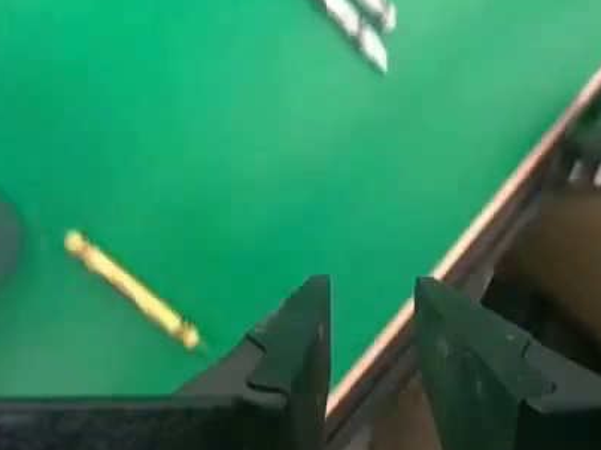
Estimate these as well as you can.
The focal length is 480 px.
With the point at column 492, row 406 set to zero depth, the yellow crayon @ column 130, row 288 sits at 179 mm.
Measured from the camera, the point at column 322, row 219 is 268 mm away.
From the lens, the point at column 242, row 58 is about 256 mm away.
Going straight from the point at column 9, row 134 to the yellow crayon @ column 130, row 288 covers 92 mm.
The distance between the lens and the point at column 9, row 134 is 234 mm.
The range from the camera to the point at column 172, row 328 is 251 mm.
